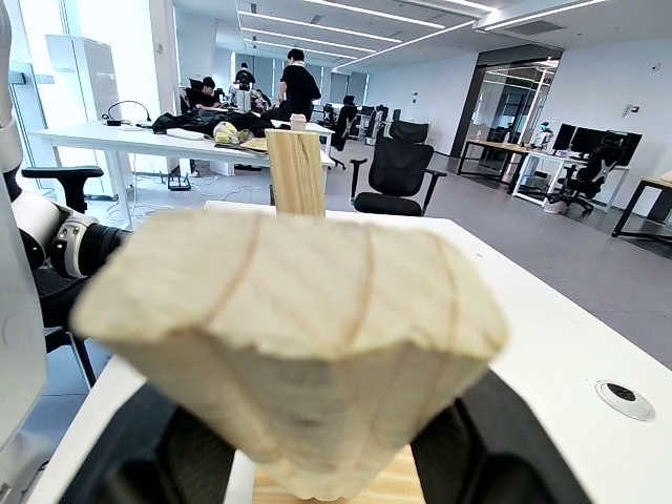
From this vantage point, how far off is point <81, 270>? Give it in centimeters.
Around 34 cm
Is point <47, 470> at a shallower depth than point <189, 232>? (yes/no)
No
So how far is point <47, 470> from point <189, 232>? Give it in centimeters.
Around 31 cm
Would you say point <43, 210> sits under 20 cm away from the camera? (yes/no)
No
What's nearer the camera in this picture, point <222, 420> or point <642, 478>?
Point <222, 420>
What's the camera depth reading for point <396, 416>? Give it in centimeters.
Around 6 cm
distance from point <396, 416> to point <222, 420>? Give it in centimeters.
Around 3 cm
